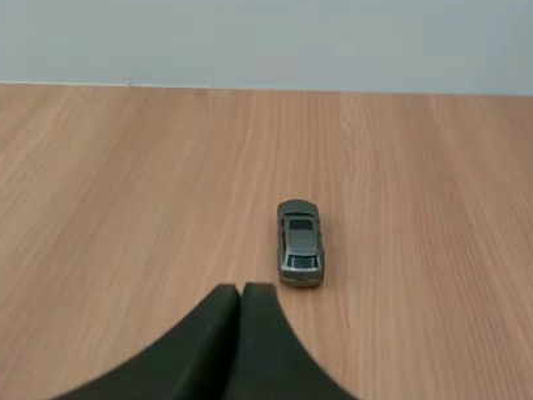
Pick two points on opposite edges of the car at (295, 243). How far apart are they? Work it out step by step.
True size: about 2.5 cm
Edge pixels: (278, 243), (322, 243)
Apparent size = 322 - 278 = 44 px
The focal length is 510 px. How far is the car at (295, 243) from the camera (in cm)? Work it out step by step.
Distance = focal length * true size / apparent size = 510 * 2.5 / 44 = 29.0 cm
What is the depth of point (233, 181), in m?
0.369
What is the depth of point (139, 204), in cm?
34.5
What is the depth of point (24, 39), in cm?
46.5
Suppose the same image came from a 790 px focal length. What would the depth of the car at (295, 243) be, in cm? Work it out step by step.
Distance = focal length * true size / apparent size = 790 * 2.5 / 44 = 44.9 cm
